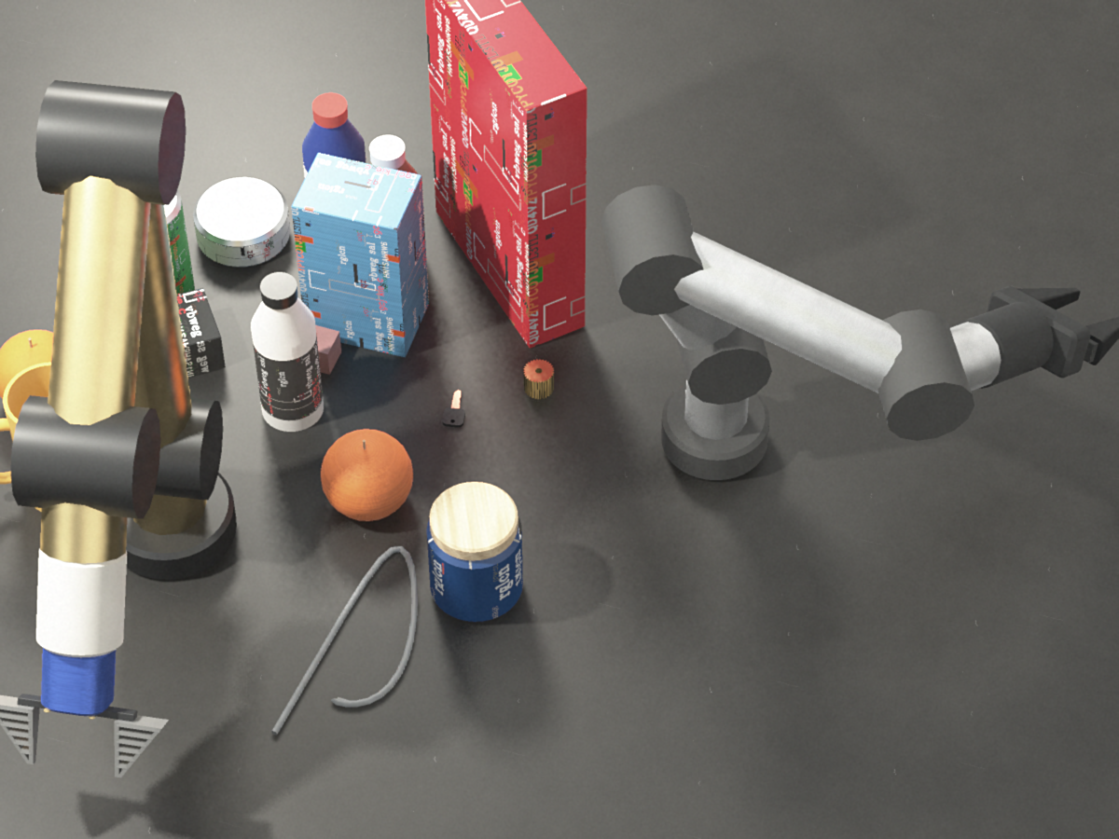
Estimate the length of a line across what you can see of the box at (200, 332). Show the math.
Real span ≈ 7.3 cm
Edge pixels: (195, 290), (206, 372)
Span in the image = sqrt((206 - 195)^2 + (372 - 290)^2) = 83 px
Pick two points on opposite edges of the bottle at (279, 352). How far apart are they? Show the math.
Real span ≈ 5.3 cm
Edge pixels: (254, 355), (317, 348)
Span in the image = sqrt((317 - 254)^2 + (355 - 348)^2) = 63 px
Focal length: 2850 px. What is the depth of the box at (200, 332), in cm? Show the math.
Depth = focal length * real span / span in the image = 2850 * 7.3 / 83 = 250.7 cm
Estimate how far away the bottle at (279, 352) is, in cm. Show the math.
Depth = focal length * real span / span in the image = 2850 * 5.3 / 63 = 239.8 cm
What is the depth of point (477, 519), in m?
2.251
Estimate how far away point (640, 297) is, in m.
2.210
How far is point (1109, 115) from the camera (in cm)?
267.4
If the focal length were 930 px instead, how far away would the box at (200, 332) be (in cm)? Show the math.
Depth = focal length * real span / span in the image = 930 * 7.3 / 83 = 81.8 cm
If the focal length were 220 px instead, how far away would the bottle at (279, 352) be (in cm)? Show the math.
Depth = focal length * real span / span in the image = 220 * 5.3 / 63 = 18.5 cm
